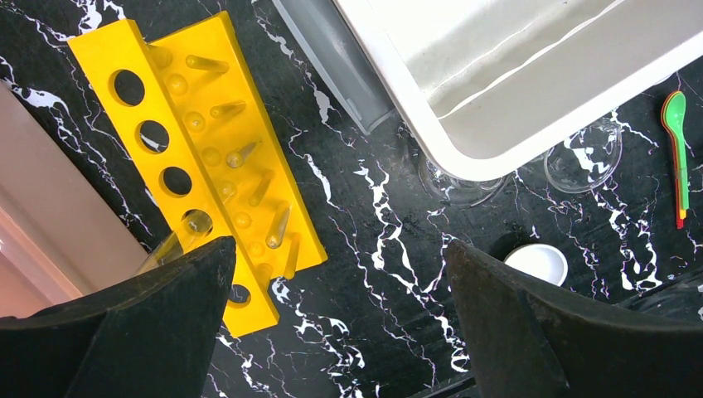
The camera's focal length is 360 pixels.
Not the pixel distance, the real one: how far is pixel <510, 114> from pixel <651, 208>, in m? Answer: around 0.252 m
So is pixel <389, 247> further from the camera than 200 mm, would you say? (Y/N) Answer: Y
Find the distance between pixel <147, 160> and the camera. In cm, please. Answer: around 23.2 cm
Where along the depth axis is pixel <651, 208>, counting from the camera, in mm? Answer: around 355 mm
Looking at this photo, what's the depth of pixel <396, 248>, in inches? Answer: around 14.2 in
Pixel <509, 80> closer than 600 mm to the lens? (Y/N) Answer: Y
